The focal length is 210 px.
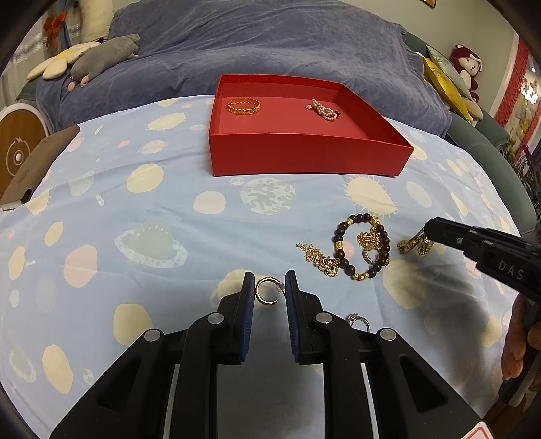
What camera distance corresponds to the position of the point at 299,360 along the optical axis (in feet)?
0.209

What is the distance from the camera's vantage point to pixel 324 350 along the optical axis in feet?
0.206

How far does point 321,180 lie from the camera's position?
22.1 centimetres

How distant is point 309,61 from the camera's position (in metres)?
0.656

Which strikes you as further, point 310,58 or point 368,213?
point 310,58

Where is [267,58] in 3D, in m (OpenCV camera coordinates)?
(-0.014, -0.653, 0.620)

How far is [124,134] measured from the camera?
9.64 inches

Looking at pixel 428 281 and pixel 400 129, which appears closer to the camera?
pixel 428 281

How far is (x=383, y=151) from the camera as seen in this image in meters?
0.205

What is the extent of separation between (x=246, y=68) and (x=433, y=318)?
0.860m

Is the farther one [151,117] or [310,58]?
[310,58]

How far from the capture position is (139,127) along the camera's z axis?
258 mm

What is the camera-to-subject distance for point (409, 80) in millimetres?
802

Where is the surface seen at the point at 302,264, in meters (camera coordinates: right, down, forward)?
(0.024, 0.030, 0.162)

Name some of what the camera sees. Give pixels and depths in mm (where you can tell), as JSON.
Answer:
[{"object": "gold bangle", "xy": [243, 106]}, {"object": "bead bracelet", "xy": [363, 252]}, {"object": "red box", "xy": [304, 155], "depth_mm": 203}, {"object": "bed", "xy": [135, 209], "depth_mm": 171}, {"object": "small open gold ring", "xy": [266, 291]}]

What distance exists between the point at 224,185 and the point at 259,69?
0.691 m

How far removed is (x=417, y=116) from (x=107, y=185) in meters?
1.199

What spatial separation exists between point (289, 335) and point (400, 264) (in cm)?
12.5
